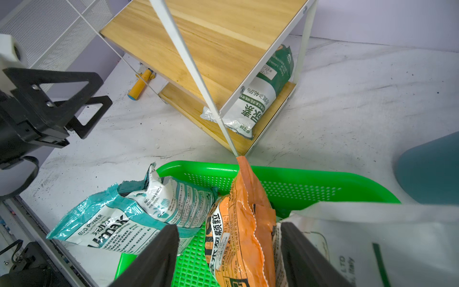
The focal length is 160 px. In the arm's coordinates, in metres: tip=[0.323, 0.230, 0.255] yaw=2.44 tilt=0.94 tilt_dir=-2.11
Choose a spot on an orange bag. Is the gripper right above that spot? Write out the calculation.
Orange bag: pixel (243, 223)
Spot straight below the gripper: (245, 229)
Error right in the picture ≈ -0.002 m
Error up in the picture ≈ 0.005 m
Picture right, in the arm's axes = (cos(yaw), sin(yaw)) = (cos(2.44), sin(2.44)) = (-0.764, 0.645)
Picture up, in the arm's axes = (-sin(yaw), cos(yaw)) = (-0.645, -0.764)
Move = error right × picture right + error up × picture up = -0.002 × (-0.764, 0.645) + 0.005 × (-0.645, -0.764) = (-0.002, -0.005) m
Goal = tip + move = (0.323, 0.230) + (-0.002, -0.005) = (0.321, 0.225) m
Length of the move = √((-0.002)² + (-0.005)²) = 0.005 m
Lined up (within 0.02 m)? 0.005 < 0.02, so yes
